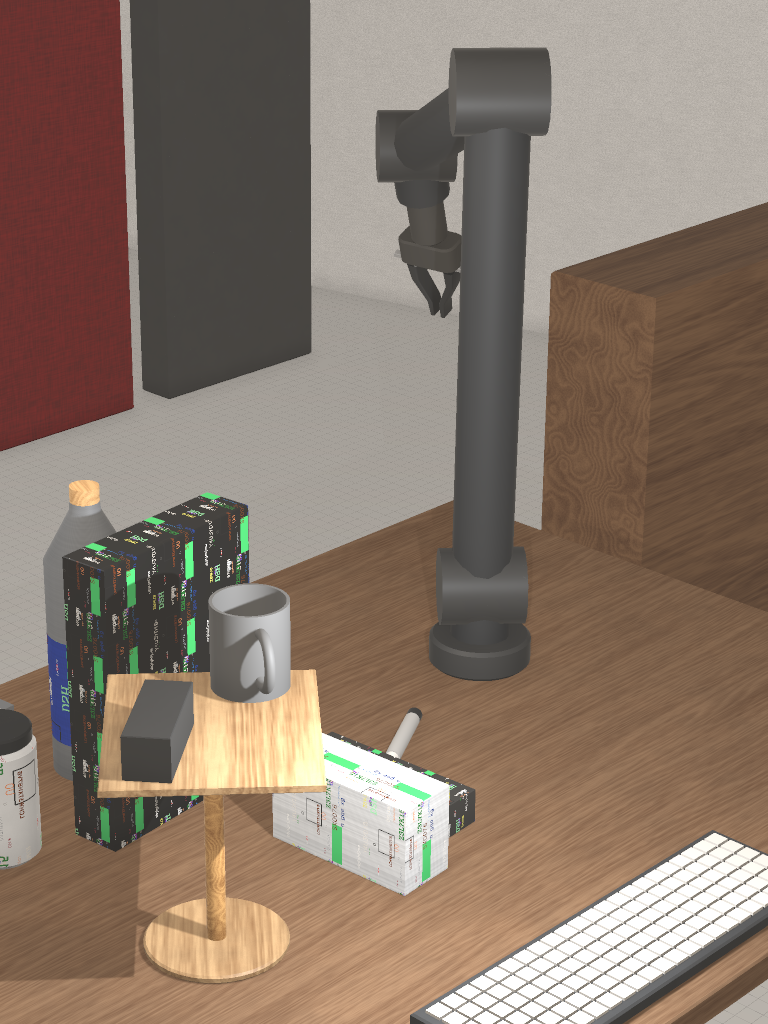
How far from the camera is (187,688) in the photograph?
2029 millimetres

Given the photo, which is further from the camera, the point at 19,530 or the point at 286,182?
the point at 286,182

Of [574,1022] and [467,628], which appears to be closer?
[574,1022]

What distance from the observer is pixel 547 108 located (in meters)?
2.353

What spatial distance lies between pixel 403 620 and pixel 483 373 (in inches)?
15.84

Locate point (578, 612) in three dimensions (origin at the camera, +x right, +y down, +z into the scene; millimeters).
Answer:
(231, 119, 2798)

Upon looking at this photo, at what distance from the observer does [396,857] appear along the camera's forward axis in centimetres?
220.8

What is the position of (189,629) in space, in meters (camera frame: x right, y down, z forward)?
(-0.189, 0.114, 2.292)

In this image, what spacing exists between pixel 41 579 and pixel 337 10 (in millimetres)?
2002

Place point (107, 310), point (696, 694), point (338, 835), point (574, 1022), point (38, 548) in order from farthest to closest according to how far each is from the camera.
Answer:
1. point (107, 310)
2. point (38, 548)
3. point (696, 694)
4. point (338, 835)
5. point (574, 1022)

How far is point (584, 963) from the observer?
208.9 centimetres

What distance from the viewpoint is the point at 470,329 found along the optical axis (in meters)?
2.476

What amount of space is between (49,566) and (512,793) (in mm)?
521

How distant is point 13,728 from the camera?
2226 millimetres

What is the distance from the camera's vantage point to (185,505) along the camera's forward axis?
7.595 ft

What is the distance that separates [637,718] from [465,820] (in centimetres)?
30.5

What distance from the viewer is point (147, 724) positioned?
196.8cm
